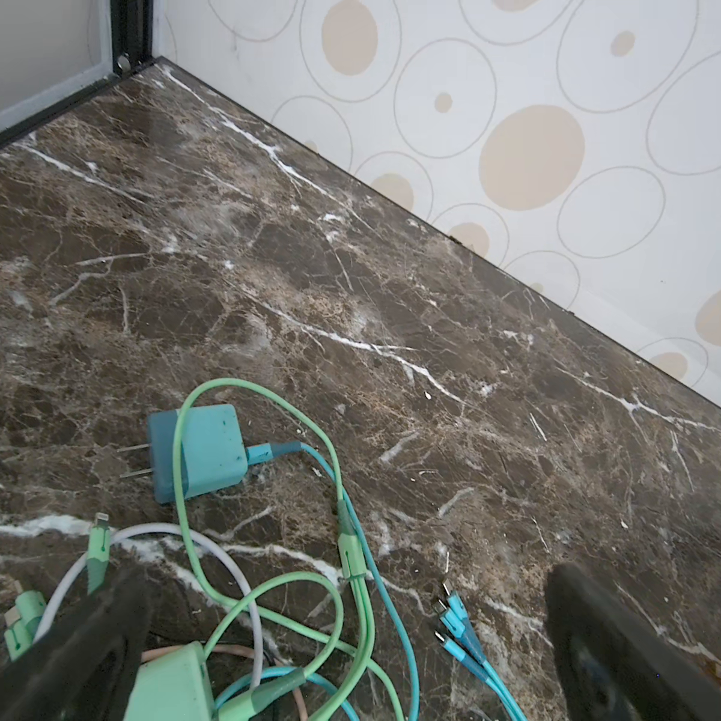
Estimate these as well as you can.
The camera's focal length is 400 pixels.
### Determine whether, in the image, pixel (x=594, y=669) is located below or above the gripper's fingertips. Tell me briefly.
Pixel (x=594, y=669) appears below the gripper's fingertips in the image.

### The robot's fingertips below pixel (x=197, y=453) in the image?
Yes.

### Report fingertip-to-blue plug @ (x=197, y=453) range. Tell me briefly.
14.1 centimeters.

